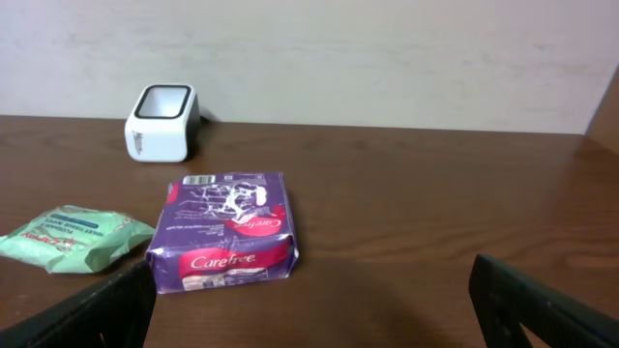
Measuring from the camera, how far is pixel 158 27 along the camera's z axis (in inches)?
20.40

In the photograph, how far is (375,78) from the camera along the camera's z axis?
56.1 cm

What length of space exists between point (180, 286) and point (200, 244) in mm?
45

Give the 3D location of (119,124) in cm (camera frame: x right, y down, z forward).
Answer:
(-35.1, -9.1, 58.4)

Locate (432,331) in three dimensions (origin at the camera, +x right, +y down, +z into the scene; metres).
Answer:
(0.103, 0.129, 0.254)

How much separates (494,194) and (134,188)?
48.3cm

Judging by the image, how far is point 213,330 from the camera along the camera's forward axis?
25.0 centimetres

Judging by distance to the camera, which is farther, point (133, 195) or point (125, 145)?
point (125, 145)

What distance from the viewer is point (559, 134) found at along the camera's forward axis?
61.0 centimetres

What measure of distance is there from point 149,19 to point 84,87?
18.7 centimetres

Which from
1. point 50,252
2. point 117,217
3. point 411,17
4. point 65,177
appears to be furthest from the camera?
point 411,17

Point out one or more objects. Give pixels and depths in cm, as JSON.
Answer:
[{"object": "pale wall", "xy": [387, 48], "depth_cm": 53.4}]

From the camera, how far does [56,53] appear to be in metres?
0.541

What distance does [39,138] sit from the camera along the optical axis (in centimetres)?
52.4

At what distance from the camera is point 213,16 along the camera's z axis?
0.510 metres

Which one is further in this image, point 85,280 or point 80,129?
point 80,129

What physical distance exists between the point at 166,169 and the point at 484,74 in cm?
55.6

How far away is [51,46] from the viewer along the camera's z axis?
536 millimetres
